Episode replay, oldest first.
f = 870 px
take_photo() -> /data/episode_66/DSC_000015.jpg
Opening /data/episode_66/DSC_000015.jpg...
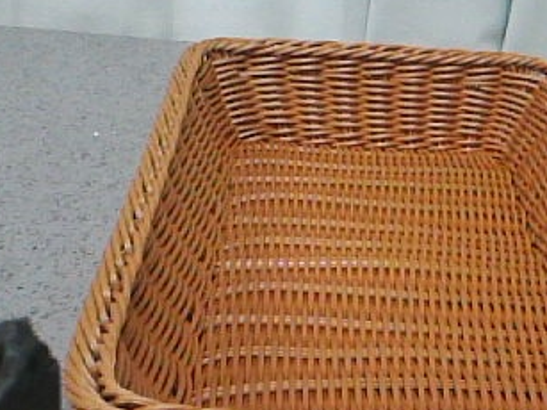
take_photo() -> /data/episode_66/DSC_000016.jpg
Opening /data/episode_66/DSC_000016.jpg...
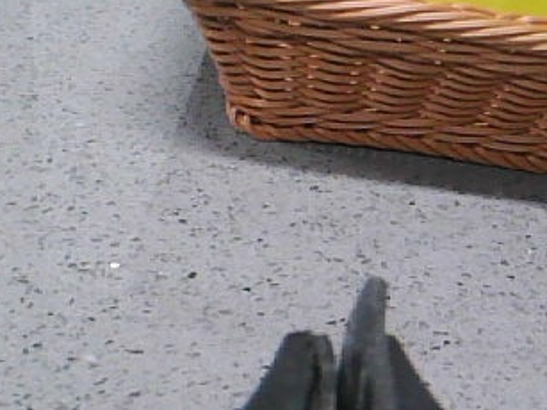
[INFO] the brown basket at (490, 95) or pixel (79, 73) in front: the brown basket at (490, 95)
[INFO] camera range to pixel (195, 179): 28.8 cm
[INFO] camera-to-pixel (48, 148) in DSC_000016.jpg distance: 29.3 cm
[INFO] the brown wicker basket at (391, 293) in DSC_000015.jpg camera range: 41.5 cm
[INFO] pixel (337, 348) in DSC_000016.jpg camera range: 22.3 cm
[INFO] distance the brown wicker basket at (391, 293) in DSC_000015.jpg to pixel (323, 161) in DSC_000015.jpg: 13.7 cm
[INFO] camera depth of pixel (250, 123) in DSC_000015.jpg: 54.7 cm
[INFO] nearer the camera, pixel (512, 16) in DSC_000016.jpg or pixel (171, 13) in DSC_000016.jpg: pixel (512, 16) in DSC_000016.jpg
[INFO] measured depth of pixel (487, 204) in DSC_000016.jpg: 29.7 cm
